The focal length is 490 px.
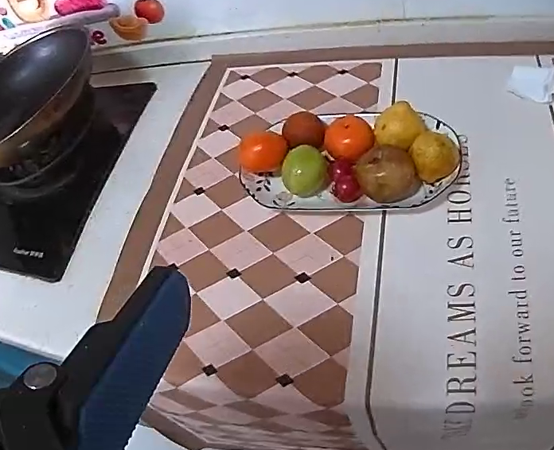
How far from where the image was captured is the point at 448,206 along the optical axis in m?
0.541

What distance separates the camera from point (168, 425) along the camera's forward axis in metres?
0.659

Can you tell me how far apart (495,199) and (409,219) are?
0.104 meters

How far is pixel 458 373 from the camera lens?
43.1 cm

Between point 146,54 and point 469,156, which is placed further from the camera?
point 146,54

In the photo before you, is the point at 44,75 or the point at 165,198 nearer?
the point at 165,198

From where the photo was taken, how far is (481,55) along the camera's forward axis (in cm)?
67.7

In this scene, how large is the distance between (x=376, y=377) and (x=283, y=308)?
0.413 feet

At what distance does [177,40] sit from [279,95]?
9.73 inches

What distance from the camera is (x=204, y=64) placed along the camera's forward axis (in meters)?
0.836

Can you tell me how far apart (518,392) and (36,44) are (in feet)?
2.927

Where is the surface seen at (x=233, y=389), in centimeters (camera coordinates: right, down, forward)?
(-5.0, 17.0, 48.7)

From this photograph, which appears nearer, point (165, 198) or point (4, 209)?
point (165, 198)

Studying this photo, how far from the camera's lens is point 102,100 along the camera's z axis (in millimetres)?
849

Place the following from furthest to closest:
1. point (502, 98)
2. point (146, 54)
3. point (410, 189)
1. point (146, 54)
2. point (502, 98)
3. point (410, 189)

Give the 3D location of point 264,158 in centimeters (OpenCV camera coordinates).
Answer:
(-1.5, -7.9, 58.6)

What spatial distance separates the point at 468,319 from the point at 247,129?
0.412 m

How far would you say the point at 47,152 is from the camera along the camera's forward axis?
685 mm

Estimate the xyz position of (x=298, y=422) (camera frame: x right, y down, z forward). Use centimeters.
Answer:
(1.4, 21.9, 51.3)

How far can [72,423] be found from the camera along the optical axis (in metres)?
0.078

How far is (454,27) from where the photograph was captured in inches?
26.93

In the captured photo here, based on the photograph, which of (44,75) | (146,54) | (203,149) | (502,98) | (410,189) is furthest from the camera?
(146,54)

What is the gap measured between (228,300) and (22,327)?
305mm
